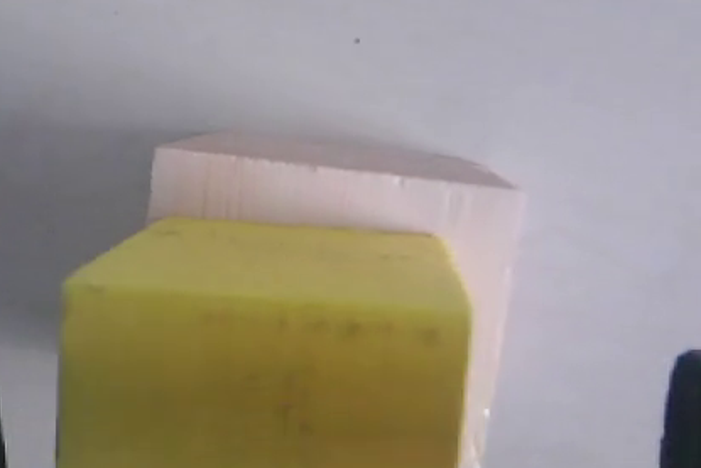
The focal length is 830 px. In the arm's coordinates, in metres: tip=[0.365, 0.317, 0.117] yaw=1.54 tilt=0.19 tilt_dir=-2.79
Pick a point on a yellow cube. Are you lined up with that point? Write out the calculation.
Yellow cube: pixel (264, 375)
Where the gripper would land: (334, 415)
Error right in the picture ≈ -0.010 m
Error up in the picture ≈ 0.006 m
Picture right, in the arm's axes = (cos(yaw), sin(yaw)) = (cos(1.54), sin(1.54)) = (0.031, 1.000)
Picture up, in the arm's axes = (-sin(yaw), cos(yaw)) = (-1.000, 0.031)
Move = error right * picture right + error up * picture up = -0.010 * (0.031, 1.000) + 0.006 * (-1.000, 0.031) = (-0.006, -0.010) m
New position = tip + move = (0.365, 0.317) + (-0.006, -0.010) = (0.359, 0.307) m
Length of the move = sqrt((-0.006)^2 + (-0.010)^2) = 0.012 m
Lined up (within 0.02 m)? 0.012 < 0.02, so yes
